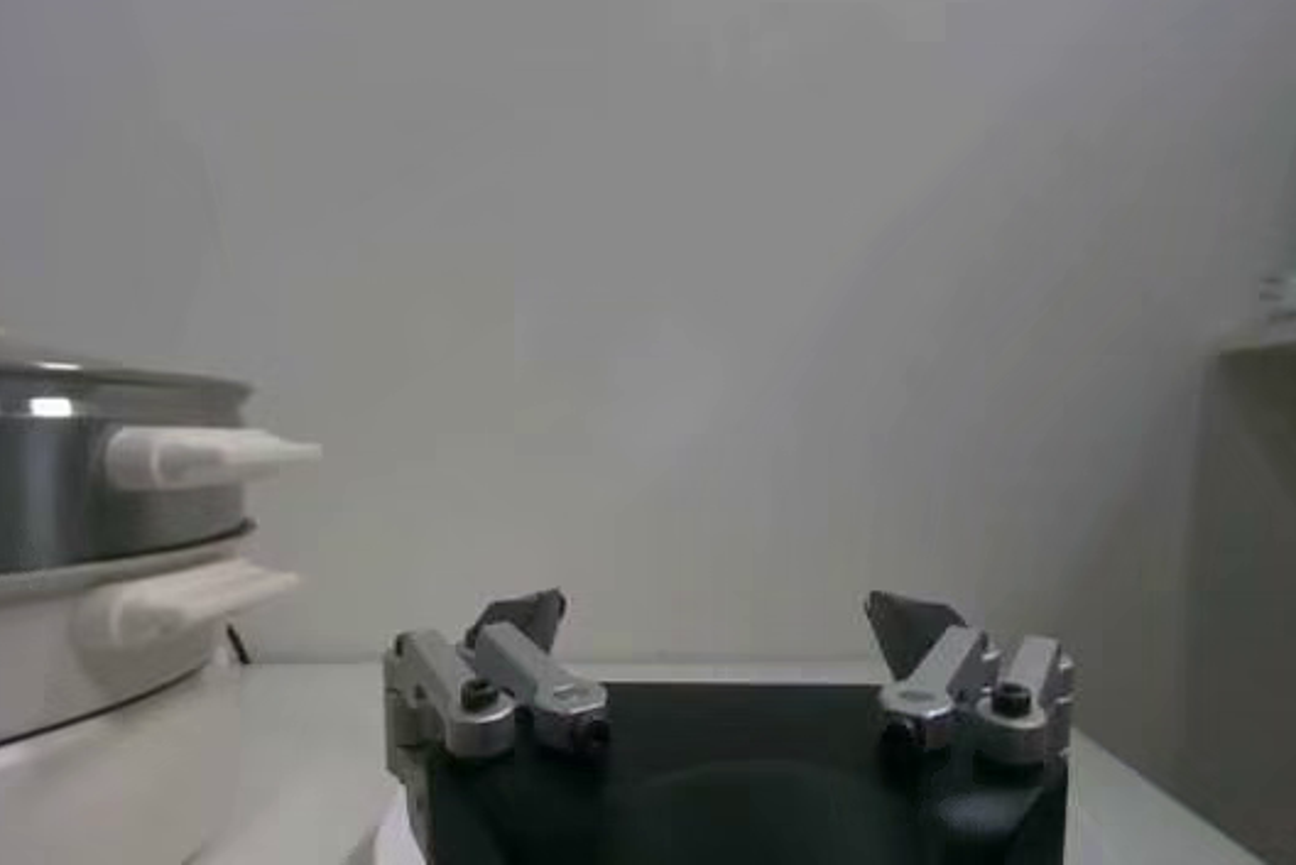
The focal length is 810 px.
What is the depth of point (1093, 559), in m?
0.705
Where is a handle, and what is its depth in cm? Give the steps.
Position in the image: (158, 457)
Edges: (106, 458), (317, 458)
Size in pixels = 317 − 106 = 211 px
Physical size ≈ 8.7 cm
Distance from the camera = focal length × physical size ÷ size in pixels = 810 × 8.7 ÷ 211 = 33.4 cm
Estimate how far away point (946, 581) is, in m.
0.699
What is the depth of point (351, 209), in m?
0.684
